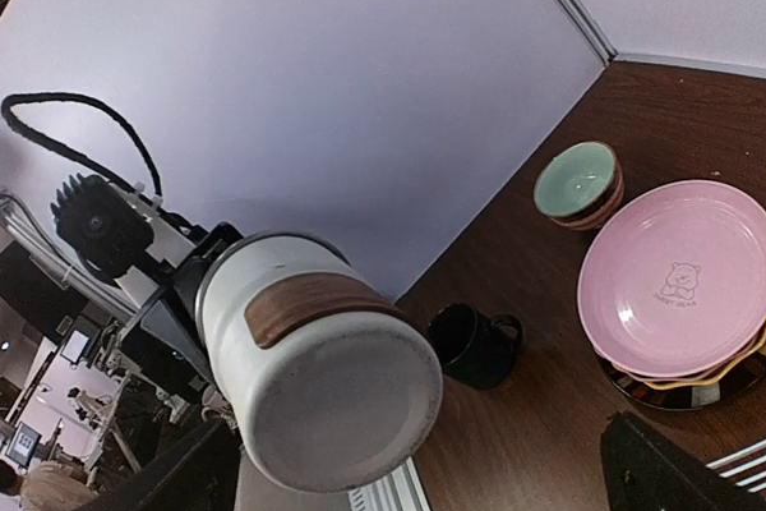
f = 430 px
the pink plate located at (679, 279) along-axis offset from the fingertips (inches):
9.1
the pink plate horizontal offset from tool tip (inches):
9.5 to the right
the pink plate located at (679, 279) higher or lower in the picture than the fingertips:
higher
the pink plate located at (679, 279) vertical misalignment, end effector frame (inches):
4.2 down
